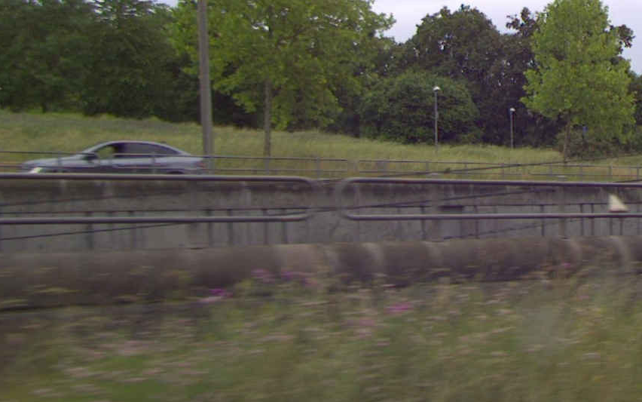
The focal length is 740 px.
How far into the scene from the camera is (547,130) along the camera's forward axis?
55.3 m

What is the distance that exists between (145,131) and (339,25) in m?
14.3

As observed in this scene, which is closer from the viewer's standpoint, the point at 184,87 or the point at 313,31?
the point at 313,31

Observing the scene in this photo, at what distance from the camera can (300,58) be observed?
1128 inches

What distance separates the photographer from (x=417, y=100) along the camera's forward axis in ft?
168

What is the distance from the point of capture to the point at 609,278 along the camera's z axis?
5.22 m

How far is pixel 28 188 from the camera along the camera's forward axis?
14117 mm

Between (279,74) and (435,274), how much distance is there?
81.1 ft

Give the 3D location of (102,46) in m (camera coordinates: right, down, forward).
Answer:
(-15.31, -10.84, 57.81)

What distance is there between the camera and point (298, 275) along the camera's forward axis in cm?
458

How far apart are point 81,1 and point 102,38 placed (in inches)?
111

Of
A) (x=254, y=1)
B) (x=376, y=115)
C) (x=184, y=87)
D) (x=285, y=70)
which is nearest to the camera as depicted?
(x=285, y=70)

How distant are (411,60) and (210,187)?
49.6 metres

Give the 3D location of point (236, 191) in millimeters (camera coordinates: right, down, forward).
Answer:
(-1622, -204, 15580)

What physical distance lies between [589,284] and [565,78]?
33260mm

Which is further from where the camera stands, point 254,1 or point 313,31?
point 254,1

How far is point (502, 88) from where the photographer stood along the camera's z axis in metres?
56.4

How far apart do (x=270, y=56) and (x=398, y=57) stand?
3787cm

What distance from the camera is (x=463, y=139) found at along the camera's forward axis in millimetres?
50730

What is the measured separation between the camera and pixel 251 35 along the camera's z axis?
28.3 metres

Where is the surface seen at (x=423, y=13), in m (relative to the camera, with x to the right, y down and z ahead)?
(8.88, -15.70, 64.09)

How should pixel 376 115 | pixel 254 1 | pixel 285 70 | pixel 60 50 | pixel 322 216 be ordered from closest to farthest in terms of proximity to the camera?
pixel 322 216, pixel 285 70, pixel 254 1, pixel 376 115, pixel 60 50
